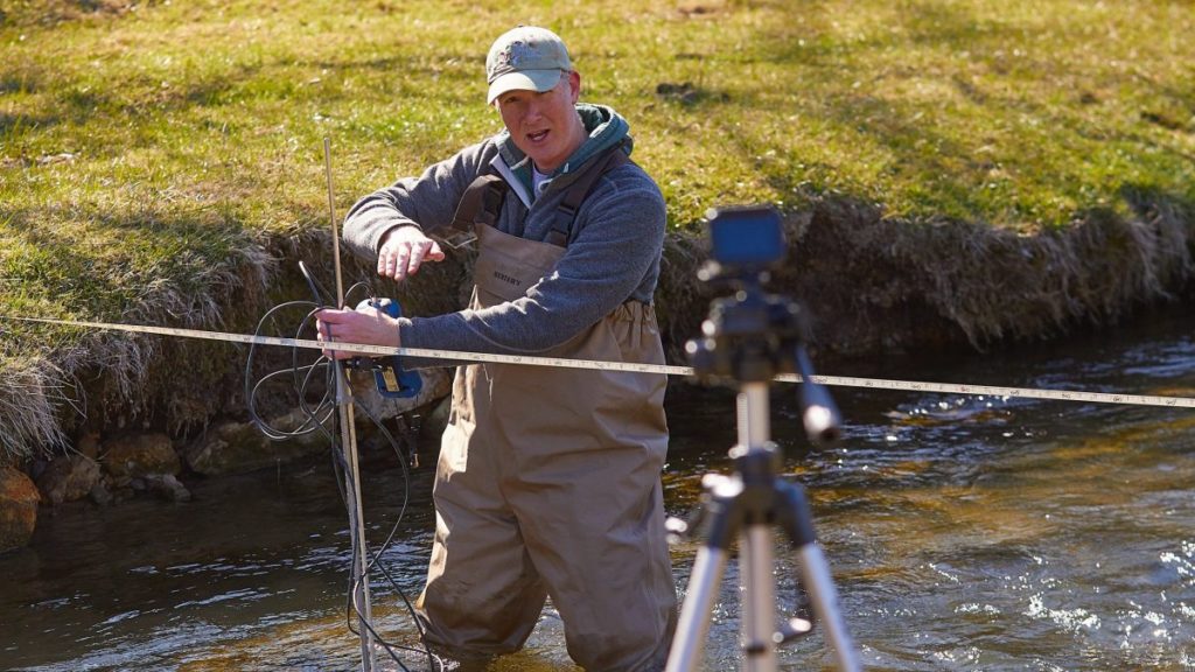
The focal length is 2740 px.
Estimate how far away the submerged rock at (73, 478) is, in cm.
1378.1
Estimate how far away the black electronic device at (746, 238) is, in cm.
482.8
